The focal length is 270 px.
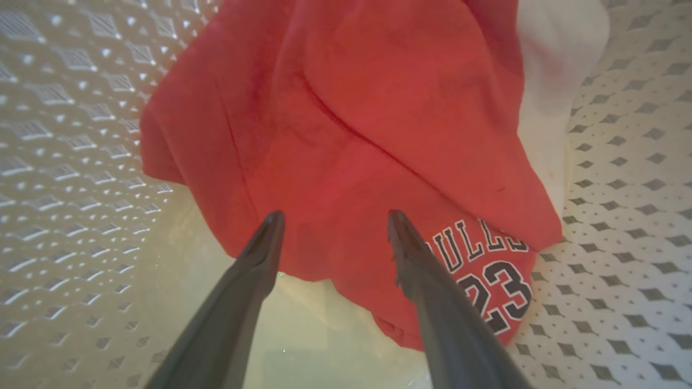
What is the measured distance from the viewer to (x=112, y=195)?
0.111m

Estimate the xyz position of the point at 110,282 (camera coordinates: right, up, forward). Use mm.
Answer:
(-118, -48, 130)

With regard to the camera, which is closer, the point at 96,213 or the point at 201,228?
the point at 96,213

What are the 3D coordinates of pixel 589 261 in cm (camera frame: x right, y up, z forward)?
(12.6, -3.8, 13.2)

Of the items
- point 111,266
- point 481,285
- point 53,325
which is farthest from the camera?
point 481,285

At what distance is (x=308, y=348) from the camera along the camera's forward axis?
0.561 feet

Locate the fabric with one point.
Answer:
[378,135]

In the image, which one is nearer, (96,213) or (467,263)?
(96,213)

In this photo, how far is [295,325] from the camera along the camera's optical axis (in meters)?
0.171

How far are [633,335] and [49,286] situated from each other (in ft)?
0.779

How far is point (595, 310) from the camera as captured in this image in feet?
0.389

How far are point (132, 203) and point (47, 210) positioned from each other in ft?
0.114

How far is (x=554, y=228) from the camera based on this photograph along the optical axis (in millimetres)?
148

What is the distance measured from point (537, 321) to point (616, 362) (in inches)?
1.59

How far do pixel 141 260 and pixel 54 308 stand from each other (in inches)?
1.63

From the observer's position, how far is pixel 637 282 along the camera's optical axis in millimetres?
107

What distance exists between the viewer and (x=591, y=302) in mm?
122

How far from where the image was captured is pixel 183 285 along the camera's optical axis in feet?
0.533
